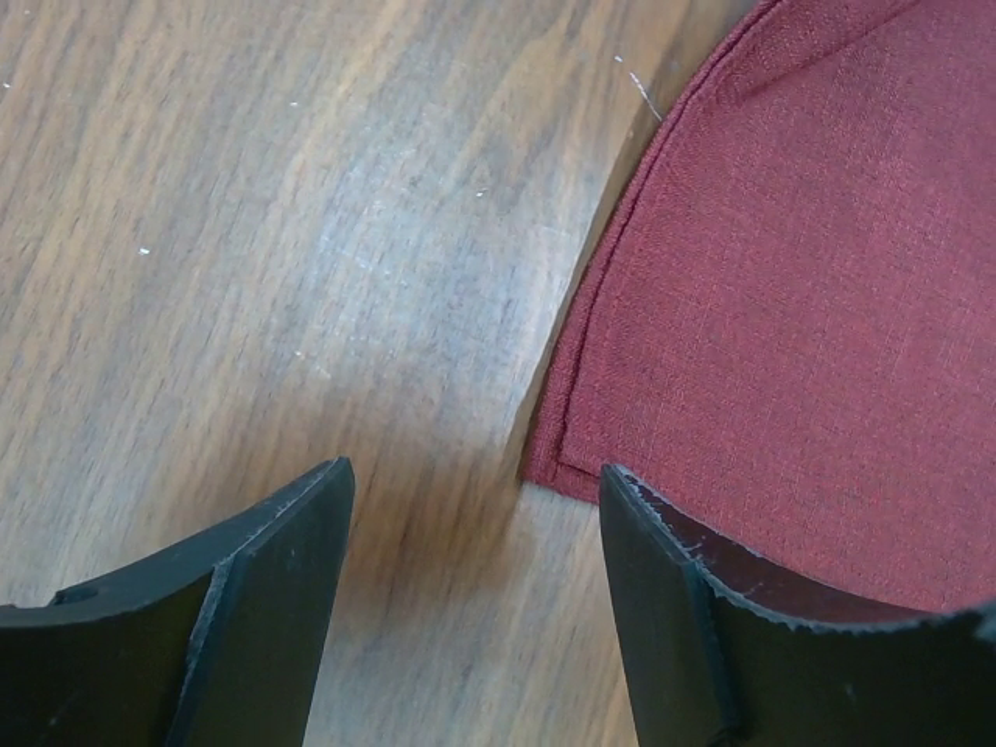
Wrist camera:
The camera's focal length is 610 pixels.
Measured at the fingertips, my distance to the cloth at x=775, y=346 is 4.7 inches.
